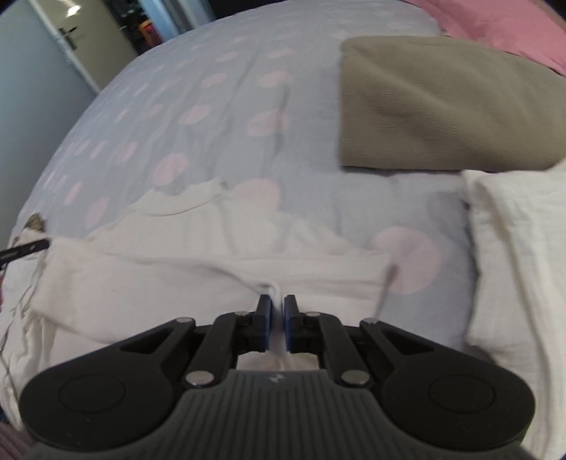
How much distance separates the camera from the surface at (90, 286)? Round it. Depth: 31 centimeters.
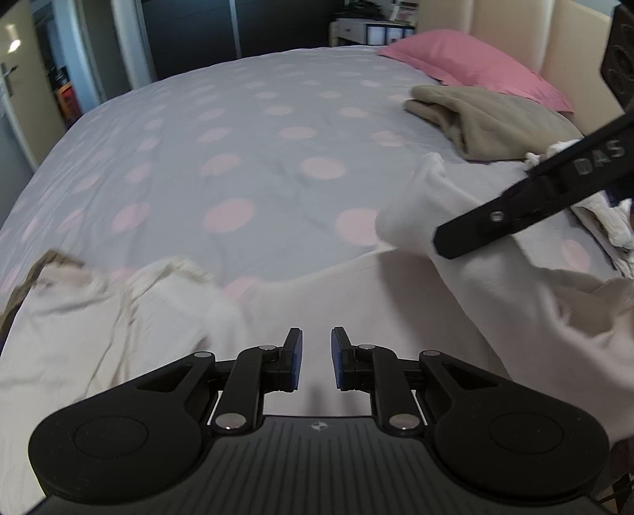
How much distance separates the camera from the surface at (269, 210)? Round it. Depth: 40 centimeters.
